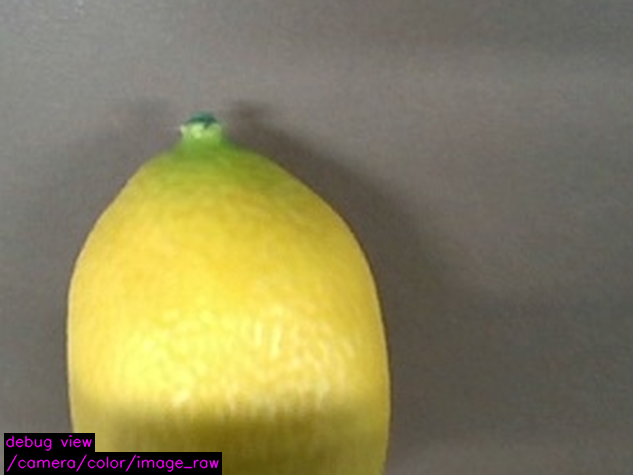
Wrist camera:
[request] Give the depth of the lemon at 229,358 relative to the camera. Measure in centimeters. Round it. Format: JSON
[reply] {"value_cm": 16}
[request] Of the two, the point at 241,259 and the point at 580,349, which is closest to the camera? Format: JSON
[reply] {"value": "point at 241,259"}
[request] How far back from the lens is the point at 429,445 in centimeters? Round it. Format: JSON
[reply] {"value_cm": 23}
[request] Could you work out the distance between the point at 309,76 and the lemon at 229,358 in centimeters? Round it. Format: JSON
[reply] {"value_cm": 7}
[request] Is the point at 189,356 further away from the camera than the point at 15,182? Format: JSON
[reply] {"value": false}
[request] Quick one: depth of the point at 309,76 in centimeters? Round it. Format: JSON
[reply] {"value_cm": 20}
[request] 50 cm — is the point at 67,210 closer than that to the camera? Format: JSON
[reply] {"value": true}
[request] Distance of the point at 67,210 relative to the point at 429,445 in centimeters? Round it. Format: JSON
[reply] {"value_cm": 10}
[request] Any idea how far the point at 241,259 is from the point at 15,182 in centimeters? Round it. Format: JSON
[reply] {"value_cm": 7}
